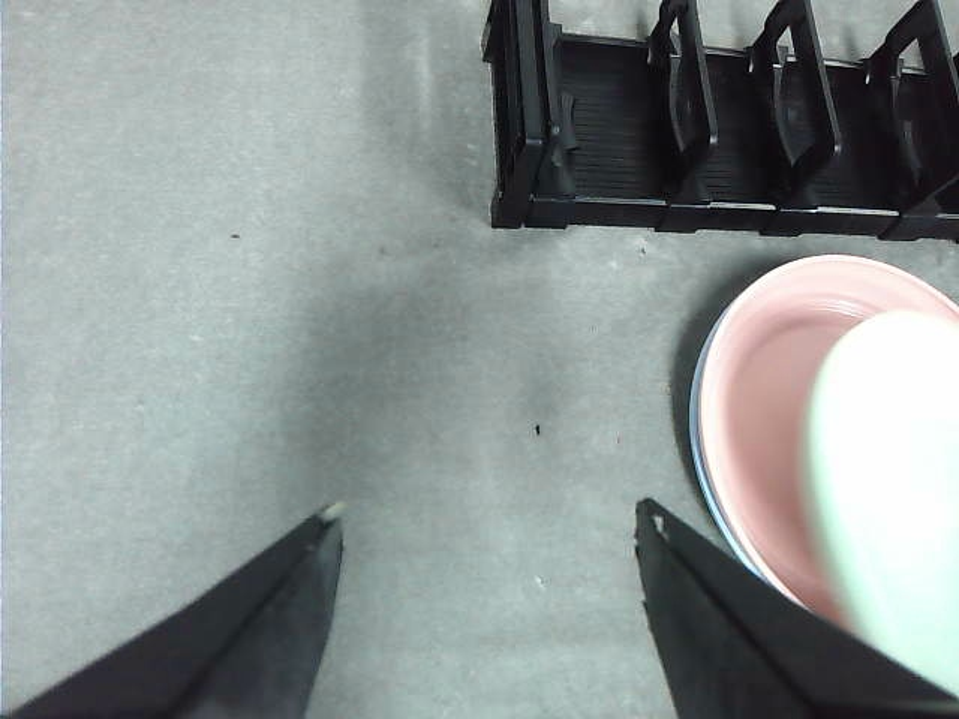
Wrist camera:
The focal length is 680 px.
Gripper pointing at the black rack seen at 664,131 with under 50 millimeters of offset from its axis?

no

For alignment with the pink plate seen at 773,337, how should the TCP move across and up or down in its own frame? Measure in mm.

155 millimeters right, 50 millimeters down

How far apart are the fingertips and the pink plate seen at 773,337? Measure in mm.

301 millimeters

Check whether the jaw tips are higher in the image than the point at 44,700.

yes

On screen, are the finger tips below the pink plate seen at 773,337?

yes

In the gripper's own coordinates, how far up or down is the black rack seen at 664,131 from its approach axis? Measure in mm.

57 millimeters up

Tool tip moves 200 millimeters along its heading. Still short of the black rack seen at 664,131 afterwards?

yes

